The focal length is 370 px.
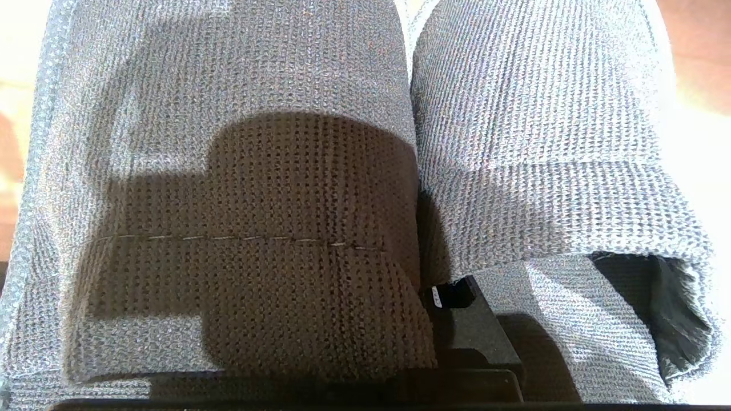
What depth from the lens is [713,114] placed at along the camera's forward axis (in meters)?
0.51

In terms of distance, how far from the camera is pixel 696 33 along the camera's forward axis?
0.49 meters

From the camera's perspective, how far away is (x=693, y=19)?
48.6cm

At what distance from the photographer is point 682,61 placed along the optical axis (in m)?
0.50

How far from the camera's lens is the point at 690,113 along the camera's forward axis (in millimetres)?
511

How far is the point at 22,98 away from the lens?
49.0 cm

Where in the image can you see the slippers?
(366,171)
